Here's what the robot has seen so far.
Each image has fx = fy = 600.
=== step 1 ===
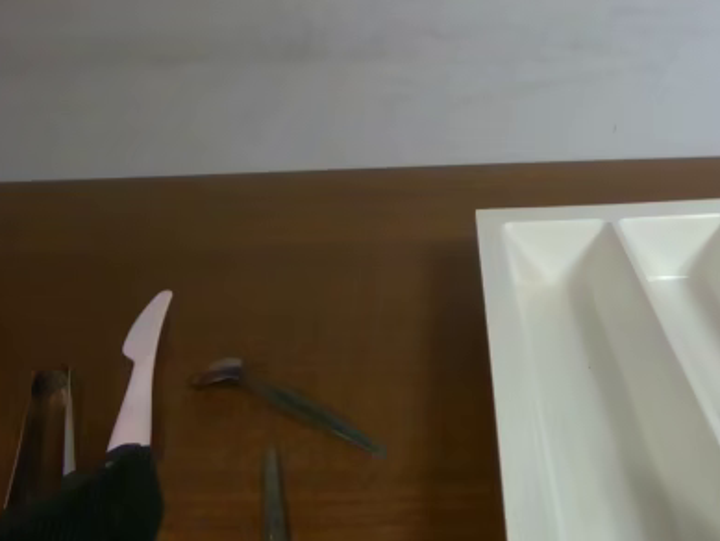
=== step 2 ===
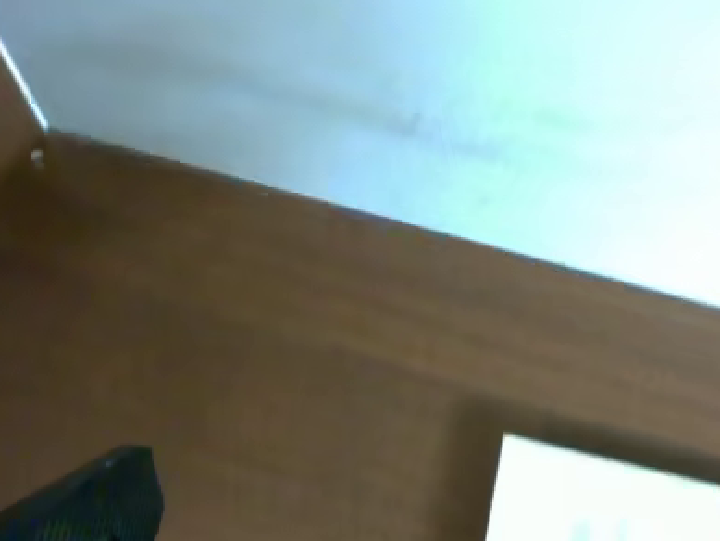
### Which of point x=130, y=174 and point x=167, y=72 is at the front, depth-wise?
point x=167, y=72

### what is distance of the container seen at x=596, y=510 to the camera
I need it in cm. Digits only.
42.7

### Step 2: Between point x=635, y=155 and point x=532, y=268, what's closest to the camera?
point x=635, y=155

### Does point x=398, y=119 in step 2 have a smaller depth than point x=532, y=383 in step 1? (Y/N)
N

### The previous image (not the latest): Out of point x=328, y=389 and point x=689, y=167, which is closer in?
point x=328, y=389

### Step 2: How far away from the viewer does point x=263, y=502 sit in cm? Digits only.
46.0

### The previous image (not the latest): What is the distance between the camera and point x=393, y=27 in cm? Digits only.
53.6

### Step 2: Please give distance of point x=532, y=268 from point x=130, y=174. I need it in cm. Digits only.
42.4

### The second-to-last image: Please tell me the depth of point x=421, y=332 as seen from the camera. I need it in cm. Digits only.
38.8

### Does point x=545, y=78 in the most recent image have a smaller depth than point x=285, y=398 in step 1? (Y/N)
N

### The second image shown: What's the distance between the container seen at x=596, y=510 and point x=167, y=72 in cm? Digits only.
51.5

